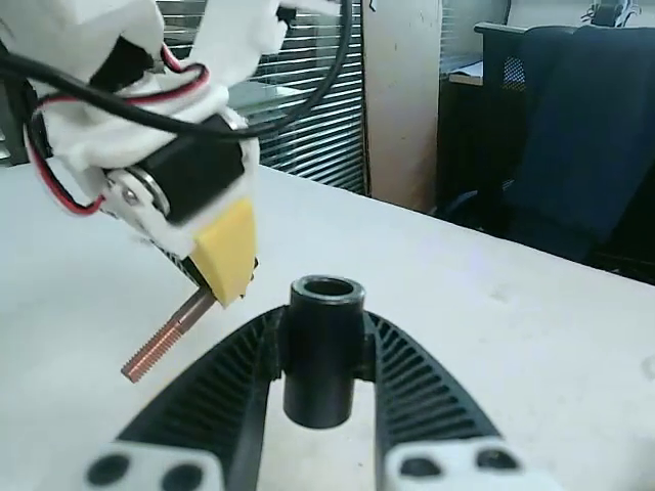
(1) Please estimate how far the upright black sleeve located at 324,349 lies from the spot at pixel 95,151. (in inches) Digits only.
Solution: 3.2
(2) camera to the upright black sleeve located at 324,349 distance pls
(in inches) Digits only.
Solution: 4.7
(3) Distance of the spot at pixel 434,283 from camera < 30 inches? Return a boolean.
Solution: true
